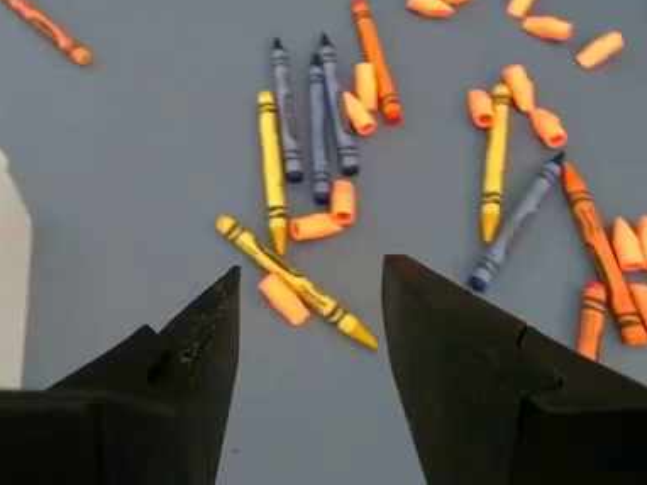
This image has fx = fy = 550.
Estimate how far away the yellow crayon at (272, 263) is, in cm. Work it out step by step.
Real span ≈ 9.3 cm
Endpoints: (217, 218), (374, 346)
Span in pixels = √((374 - 217)² + (346 - 218)²) = 203 px
Depth = focal length × real span / span in pixels = 550 × 9.3 / 203 = 25.2 cm
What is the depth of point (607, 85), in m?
0.306
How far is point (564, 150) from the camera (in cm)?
28.8
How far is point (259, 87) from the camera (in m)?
0.308
